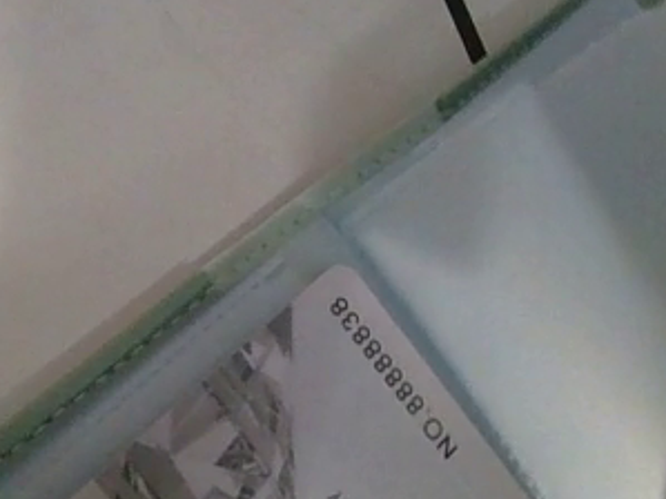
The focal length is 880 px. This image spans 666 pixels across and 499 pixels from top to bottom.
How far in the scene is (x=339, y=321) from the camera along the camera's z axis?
0.361 feet

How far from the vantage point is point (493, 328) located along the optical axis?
12.5 cm

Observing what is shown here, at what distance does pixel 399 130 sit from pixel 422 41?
15mm

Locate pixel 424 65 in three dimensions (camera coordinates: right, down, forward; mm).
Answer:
(13, -27, 138)

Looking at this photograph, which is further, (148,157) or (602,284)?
(602,284)

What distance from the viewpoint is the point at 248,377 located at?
0.331 ft

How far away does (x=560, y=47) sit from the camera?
0.488 feet

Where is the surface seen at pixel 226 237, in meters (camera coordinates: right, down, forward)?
(-0.014, -0.002, 0.113)

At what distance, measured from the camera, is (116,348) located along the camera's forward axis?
0.331 ft

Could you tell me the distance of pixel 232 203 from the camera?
11.5 centimetres

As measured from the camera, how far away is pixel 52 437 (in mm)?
89

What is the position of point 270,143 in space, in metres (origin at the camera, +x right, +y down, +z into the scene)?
(-0.009, -0.014, 0.120)

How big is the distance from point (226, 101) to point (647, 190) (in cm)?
6.6

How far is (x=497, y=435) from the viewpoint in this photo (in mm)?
121

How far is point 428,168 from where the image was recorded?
127 mm

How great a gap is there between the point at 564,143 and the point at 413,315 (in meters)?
0.04

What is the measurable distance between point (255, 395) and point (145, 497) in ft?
0.06

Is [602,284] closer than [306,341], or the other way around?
[306,341]

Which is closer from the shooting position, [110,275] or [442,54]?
[110,275]

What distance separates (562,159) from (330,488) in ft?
0.21
